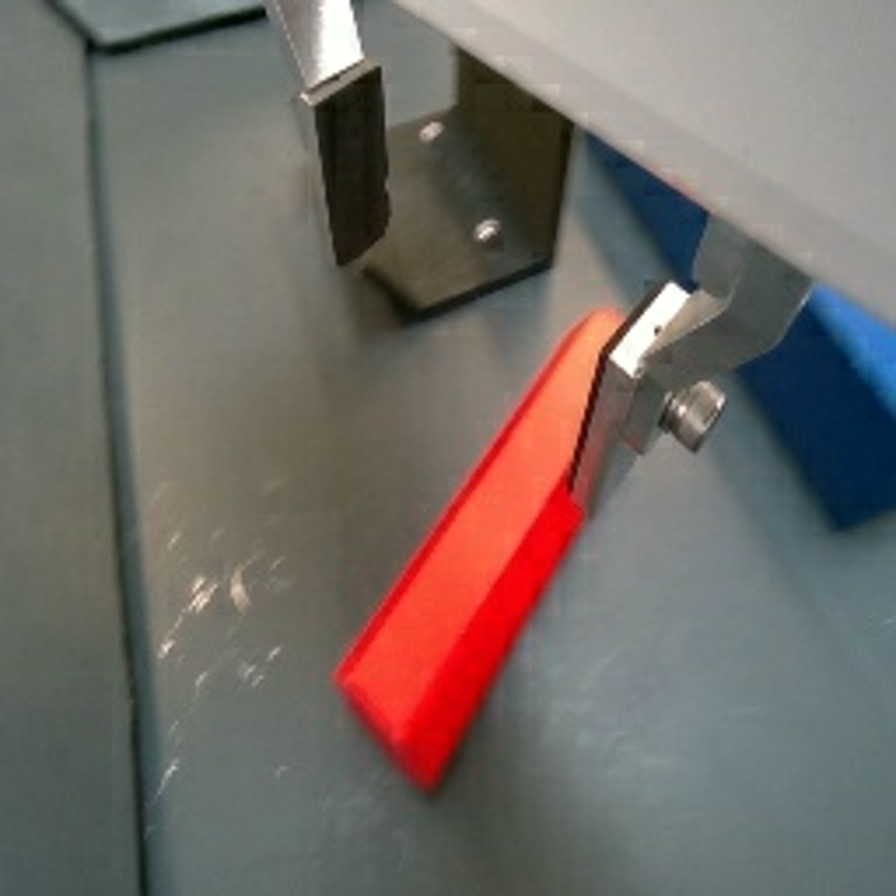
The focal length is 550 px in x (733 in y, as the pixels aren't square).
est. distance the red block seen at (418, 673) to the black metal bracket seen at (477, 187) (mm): 221
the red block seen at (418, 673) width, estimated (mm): 39
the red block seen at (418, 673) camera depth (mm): 161
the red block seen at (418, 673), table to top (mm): 37
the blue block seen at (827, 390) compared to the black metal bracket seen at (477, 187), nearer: blue block
